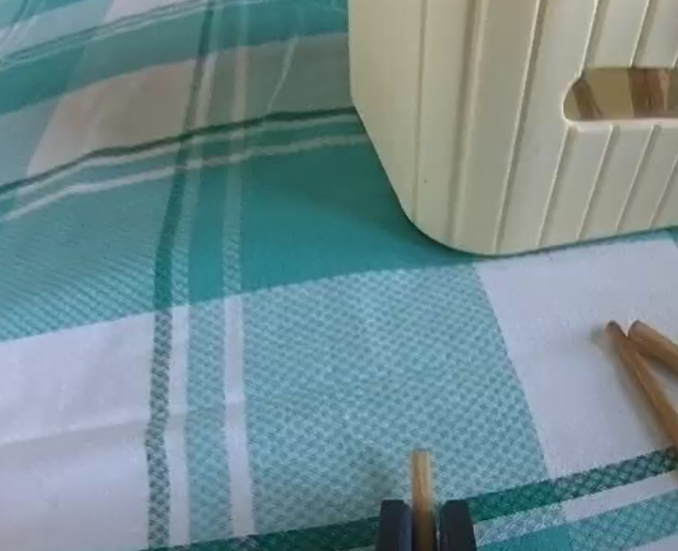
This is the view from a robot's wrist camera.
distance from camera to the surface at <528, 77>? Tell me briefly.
13.0 centimeters, roughly.
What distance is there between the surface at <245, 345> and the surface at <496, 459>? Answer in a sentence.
The distance is about 7.5 centimeters.
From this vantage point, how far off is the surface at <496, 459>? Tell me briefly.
Estimated at 13.3 centimeters.
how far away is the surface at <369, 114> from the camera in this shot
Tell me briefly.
Maybe 21.4 centimeters.
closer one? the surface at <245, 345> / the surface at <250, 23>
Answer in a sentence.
The surface at <245, 345> is the nearer one.
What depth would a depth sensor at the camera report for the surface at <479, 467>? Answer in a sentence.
I'd say 13.2 centimeters.
